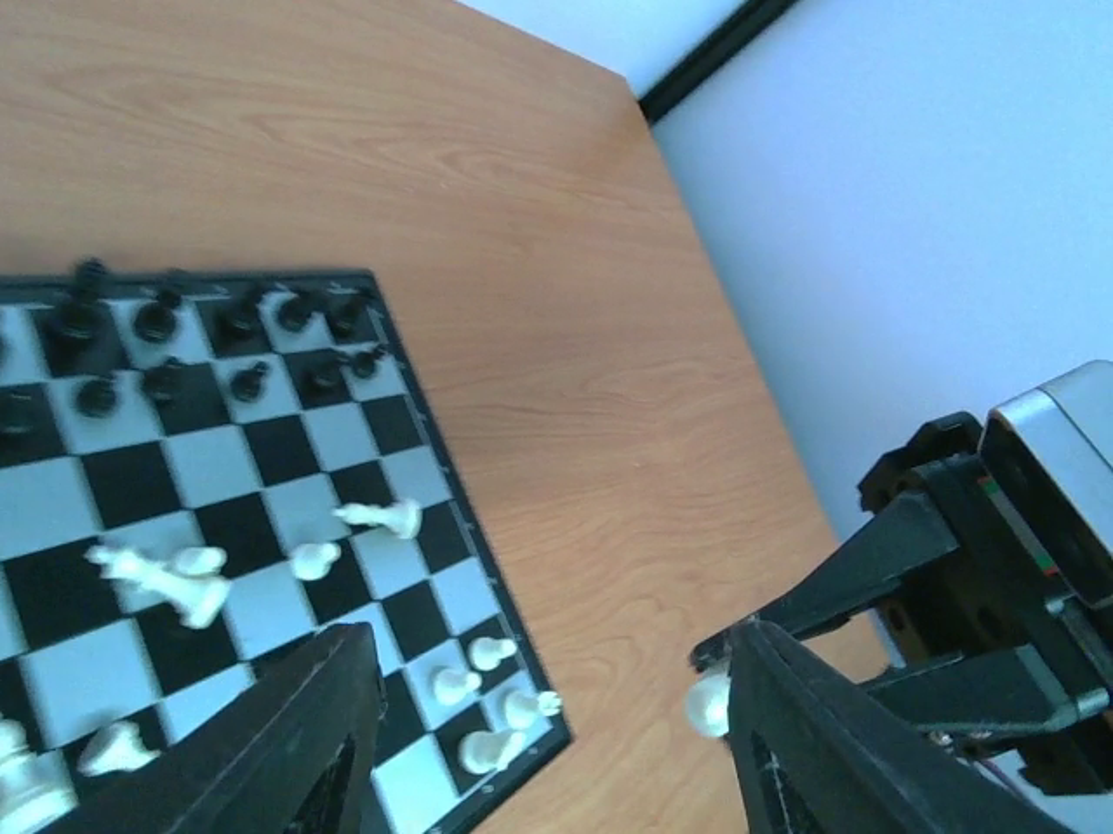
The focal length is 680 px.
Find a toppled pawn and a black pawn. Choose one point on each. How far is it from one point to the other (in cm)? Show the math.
Toppled pawn: pixel (400, 516), depth ≈ 32.0 cm
Black pawn: pixel (157, 320), depth ≈ 28.5 cm
Difference across the image ≈ 13.0 cm
Depth difference = 32.0 - 28.5 = 3.5 cm
Total distance = √(difference across the image² + depth difference²) = √(13.0² + 3.5²) = 13.5 cm
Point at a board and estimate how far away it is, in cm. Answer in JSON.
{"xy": [214, 469], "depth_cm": 28.6}
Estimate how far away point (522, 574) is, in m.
0.40
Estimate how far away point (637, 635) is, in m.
0.44
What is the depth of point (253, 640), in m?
0.27
